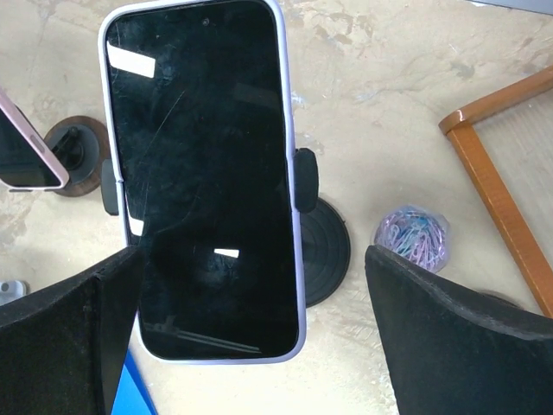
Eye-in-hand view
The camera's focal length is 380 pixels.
The distance between the lens and the spot at pixel (467, 178) is 34.8 cm.
The distance between the lens and the spot at pixel (193, 26) is 14.3 cm.
The distance between the lens and the spot at pixel (231, 169) is 14.9 cm.
The distance between the lens and the spot at pixel (545, 378) is 6.0 cm.
The distance between the lens and the spot at pixel (497, 138) is 34.8 cm.
The distance between the lens and the spot at pixel (497, 230) is 33.8 cm.
The distance between the lens and the spot at pixel (402, 216) is 31.2 cm.
